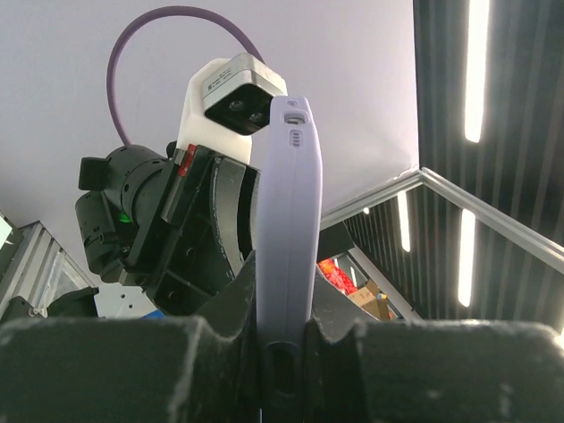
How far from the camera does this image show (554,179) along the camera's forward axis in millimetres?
1980

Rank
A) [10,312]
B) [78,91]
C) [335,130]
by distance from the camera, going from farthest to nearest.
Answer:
[335,130] > [78,91] > [10,312]

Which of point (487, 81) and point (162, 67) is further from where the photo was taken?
point (487, 81)

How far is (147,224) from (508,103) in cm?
241.5

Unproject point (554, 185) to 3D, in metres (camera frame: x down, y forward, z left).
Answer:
(-0.151, 1.996, -1.590)

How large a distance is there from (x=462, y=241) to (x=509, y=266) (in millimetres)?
456

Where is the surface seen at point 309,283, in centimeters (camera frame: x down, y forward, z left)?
(1.7, 8.0, -0.6)

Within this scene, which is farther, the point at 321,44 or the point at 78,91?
the point at 321,44

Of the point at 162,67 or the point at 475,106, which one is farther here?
the point at 475,106

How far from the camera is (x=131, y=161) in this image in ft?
0.894

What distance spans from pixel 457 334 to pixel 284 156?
53 mm

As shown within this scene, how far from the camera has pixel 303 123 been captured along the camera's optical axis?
0.297 ft

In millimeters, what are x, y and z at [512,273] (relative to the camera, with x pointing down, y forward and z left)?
(465, 2583, -1740)

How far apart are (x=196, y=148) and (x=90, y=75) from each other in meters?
0.560

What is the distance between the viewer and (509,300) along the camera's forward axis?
274.4 cm

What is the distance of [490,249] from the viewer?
8.890ft

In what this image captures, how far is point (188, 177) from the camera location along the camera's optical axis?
0.660 ft

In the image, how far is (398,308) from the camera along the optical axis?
4.482 metres

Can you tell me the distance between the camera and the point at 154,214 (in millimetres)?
207

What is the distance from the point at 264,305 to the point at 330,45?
78.9 cm

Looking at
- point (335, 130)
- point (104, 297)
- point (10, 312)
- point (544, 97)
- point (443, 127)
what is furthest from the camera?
point (443, 127)

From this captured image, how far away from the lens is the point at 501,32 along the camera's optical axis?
189.4 cm
